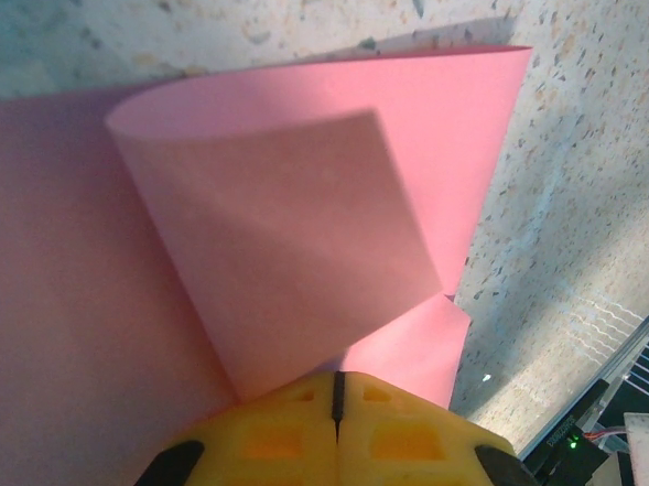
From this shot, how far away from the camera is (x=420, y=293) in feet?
0.32

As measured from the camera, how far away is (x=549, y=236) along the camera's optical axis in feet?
0.46

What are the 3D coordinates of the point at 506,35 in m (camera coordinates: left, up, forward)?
(-0.033, 0.037, 0.075)

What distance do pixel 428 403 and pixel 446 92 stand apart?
0.05 metres

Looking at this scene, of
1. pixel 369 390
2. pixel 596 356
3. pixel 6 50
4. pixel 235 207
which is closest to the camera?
pixel 6 50

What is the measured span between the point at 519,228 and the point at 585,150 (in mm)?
32

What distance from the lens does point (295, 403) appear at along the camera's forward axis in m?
0.07

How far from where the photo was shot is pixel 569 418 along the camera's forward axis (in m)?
0.41

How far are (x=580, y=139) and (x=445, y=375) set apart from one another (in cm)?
8.0

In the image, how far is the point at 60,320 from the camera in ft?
0.16

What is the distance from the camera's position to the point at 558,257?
15.6 cm

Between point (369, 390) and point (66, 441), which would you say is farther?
point (369, 390)

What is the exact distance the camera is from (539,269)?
0.489 ft

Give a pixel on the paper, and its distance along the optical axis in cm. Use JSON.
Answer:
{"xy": [310, 217], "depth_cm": 6.5}

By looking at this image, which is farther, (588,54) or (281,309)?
(588,54)

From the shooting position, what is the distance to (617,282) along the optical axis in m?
0.26

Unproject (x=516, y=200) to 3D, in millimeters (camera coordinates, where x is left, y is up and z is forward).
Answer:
(-50, 11, 110)

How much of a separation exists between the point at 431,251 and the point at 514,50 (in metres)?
0.04
